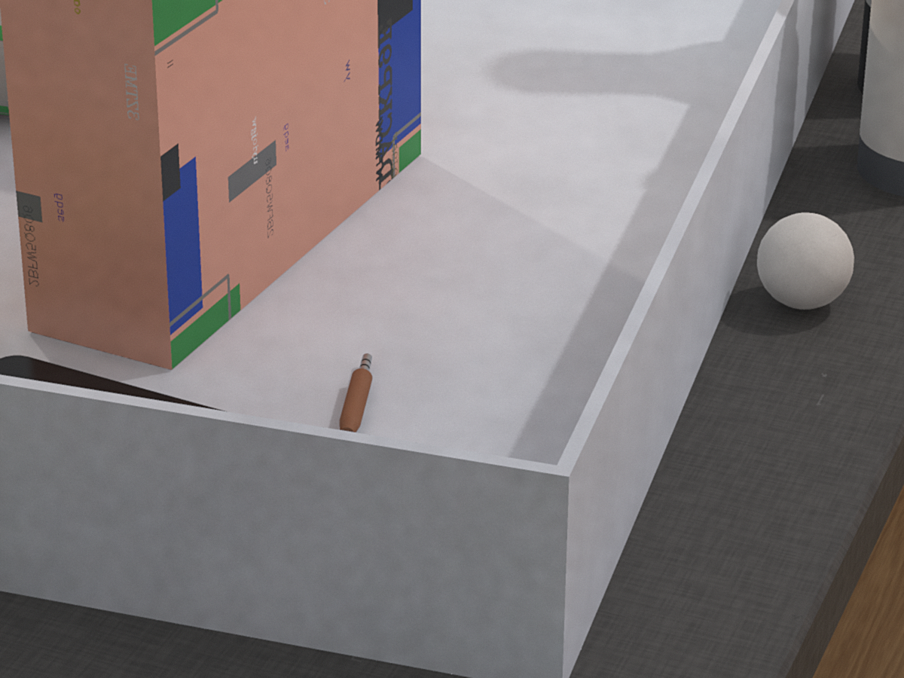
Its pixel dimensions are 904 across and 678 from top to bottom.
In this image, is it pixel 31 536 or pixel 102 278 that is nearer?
pixel 31 536

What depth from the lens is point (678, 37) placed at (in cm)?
117.1

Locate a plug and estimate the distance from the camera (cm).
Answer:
(356, 396), 89.0 cm

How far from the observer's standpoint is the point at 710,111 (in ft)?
3.623

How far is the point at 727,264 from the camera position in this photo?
956 mm

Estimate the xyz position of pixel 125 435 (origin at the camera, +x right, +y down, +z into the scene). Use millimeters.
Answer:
(-95, 28, 766)

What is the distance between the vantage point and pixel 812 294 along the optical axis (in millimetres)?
948

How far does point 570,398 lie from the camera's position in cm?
90.3

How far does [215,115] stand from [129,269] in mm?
60

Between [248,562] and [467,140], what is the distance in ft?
1.126

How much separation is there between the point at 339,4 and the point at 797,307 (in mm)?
201

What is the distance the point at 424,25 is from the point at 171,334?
0.316 meters

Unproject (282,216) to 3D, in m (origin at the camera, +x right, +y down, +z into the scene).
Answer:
(-0.062, -0.045, 0.967)

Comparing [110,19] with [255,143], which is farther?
[255,143]

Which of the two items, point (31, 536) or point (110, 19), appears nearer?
point (31, 536)

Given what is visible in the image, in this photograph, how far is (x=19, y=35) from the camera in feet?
2.887

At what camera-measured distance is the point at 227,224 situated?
0.930 meters

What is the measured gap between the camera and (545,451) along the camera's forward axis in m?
0.874
